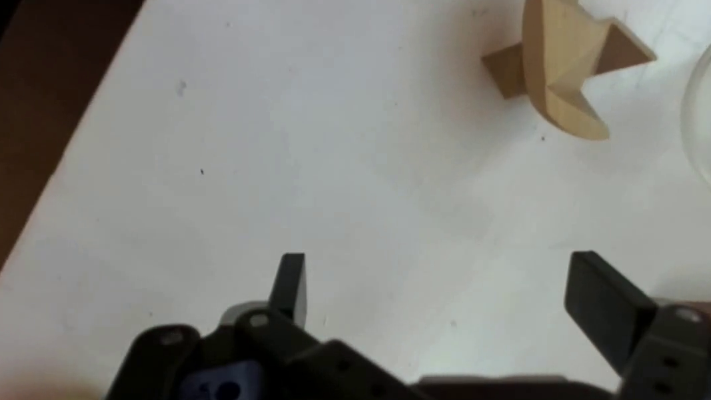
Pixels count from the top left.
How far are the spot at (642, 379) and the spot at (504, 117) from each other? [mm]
147 millimetres
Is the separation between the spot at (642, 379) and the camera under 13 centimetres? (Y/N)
Y
